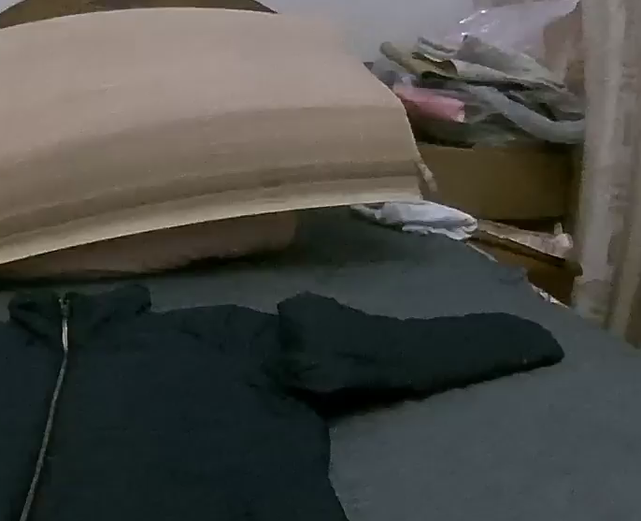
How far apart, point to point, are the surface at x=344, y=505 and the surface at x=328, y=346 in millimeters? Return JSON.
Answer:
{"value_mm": 188}
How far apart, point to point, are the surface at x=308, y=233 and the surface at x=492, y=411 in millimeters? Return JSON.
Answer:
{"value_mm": 687}
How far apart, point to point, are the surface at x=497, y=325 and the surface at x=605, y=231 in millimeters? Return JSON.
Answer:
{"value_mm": 987}
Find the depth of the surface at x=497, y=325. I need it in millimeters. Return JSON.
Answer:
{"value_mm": 717}
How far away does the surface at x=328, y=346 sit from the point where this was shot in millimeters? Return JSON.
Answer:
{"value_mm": 569}
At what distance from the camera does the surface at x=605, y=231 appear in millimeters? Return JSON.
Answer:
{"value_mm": 1493}
